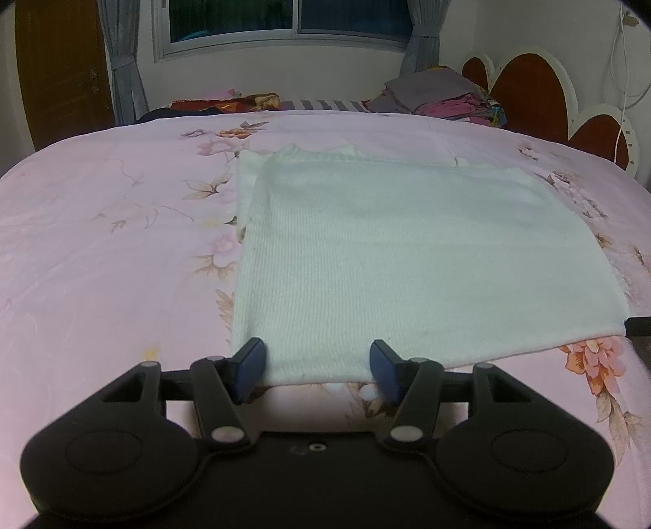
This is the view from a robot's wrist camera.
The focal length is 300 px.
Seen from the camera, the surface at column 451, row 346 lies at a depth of 168 mm.
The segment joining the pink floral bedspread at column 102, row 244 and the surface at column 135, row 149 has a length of 235 mm.
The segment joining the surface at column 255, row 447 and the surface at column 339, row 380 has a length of 99 mm.
